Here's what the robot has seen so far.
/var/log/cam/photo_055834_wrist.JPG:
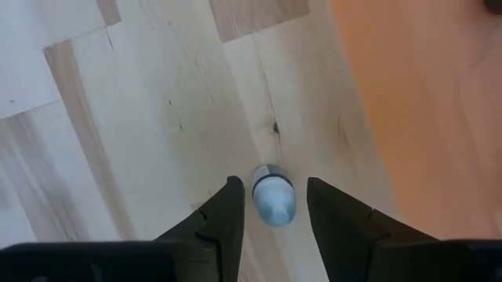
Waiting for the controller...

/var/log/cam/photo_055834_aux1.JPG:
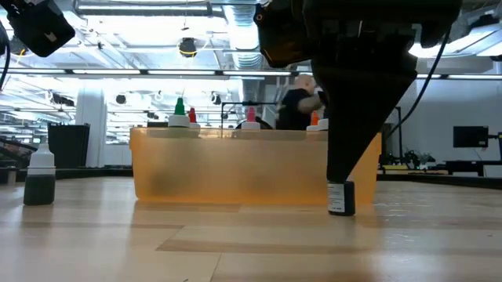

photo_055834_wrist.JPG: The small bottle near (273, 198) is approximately 19 millimetres in width.
